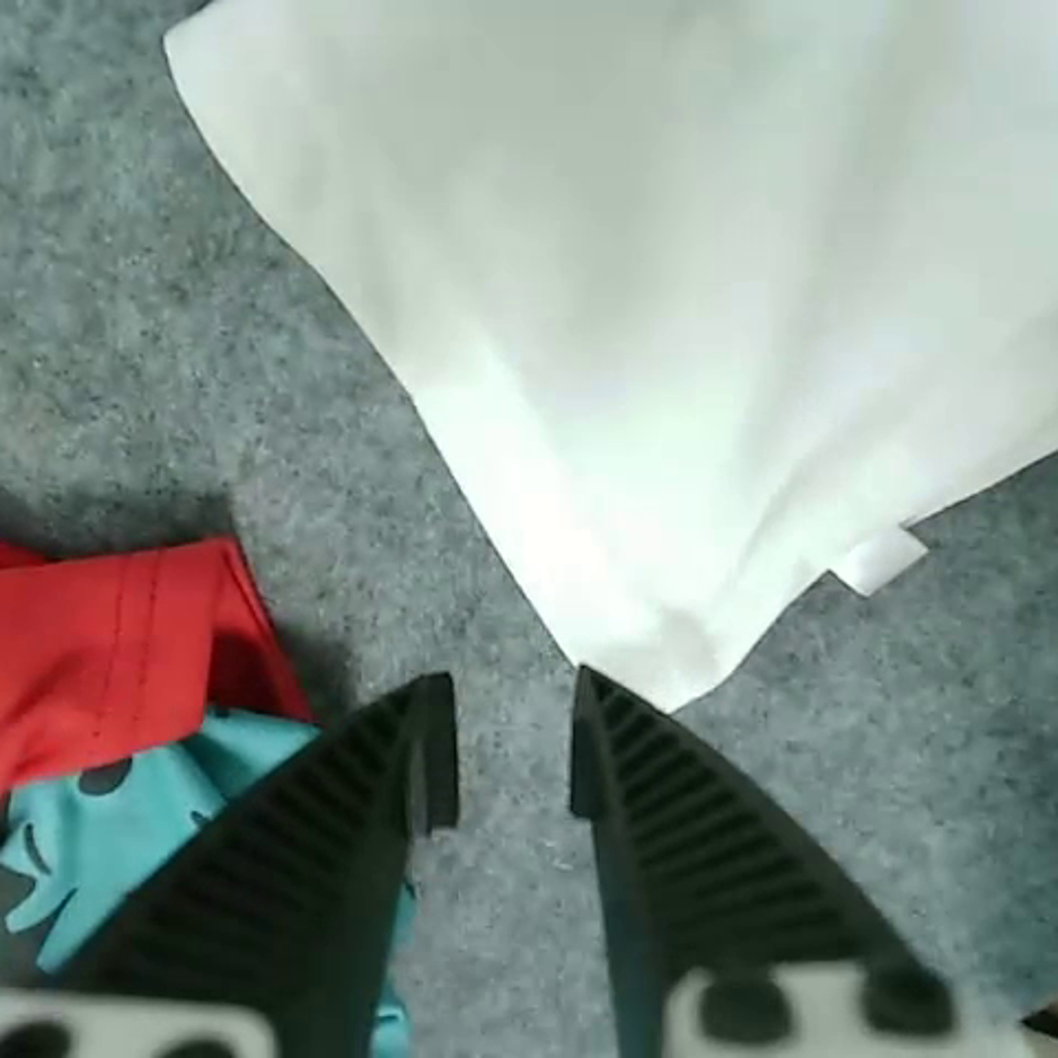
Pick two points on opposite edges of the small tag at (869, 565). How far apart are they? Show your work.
Real size ≈ 1.5 cm
Edge pixels: (847, 583), (910, 535)
Size in pixels = √((910 - 847)² + (583 - 535)²) = 79 px
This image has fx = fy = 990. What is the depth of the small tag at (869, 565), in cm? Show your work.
Distance = focal length × real size / size in pixels = 990 × 1.5 / 79 = 18.8 cm
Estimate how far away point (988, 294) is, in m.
0.172
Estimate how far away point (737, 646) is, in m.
0.198
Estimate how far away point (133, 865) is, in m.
0.175
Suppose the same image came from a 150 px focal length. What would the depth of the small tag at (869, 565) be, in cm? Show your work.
Distance = focal length × real size / size in pixels = 150 × 1.5 / 79 = 2.8 cm
